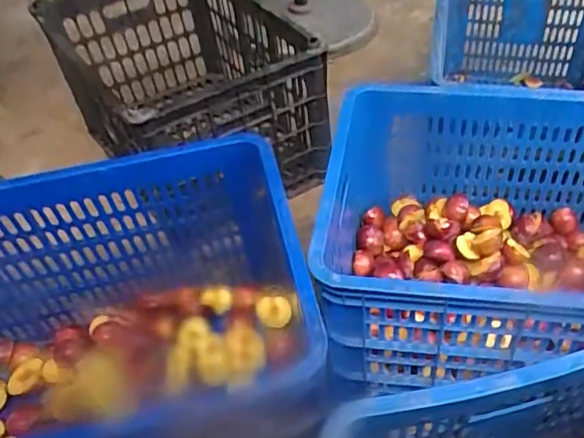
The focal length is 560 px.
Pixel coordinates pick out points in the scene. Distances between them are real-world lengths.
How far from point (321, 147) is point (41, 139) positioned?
0.63m

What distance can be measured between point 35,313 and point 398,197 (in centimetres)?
56.5

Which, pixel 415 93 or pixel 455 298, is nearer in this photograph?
pixel 455 298

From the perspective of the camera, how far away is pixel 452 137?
0.85 meters

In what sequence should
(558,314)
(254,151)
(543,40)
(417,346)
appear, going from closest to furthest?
1. (558,314)
2. (417,346)
3. (254,151)
4. (543,40)

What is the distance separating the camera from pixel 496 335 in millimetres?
597

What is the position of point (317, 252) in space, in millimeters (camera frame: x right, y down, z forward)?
(28, 35, 584)

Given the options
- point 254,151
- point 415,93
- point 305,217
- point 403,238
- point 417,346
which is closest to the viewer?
point 417,346

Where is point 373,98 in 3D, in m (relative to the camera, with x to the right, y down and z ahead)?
(0.116, -0.169, 0.794)

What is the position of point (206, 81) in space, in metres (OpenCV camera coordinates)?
(-0.175, -0.293, 1.266)

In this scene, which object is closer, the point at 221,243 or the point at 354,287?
the point at 354,287

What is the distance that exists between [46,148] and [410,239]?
830 mm

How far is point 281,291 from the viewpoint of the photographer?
2.890ft

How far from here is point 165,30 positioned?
3.804 ft

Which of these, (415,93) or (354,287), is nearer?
(354,287)

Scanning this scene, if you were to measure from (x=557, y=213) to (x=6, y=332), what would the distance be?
2.839 feet

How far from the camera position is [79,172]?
717 millimetres

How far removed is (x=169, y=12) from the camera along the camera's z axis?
3.630 ft

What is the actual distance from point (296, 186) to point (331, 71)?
19.73 inches

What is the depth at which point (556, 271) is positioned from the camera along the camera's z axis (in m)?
0.84

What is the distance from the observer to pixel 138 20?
1.14m

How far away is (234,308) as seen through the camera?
0.92 meters

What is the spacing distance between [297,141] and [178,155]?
0.36 metres
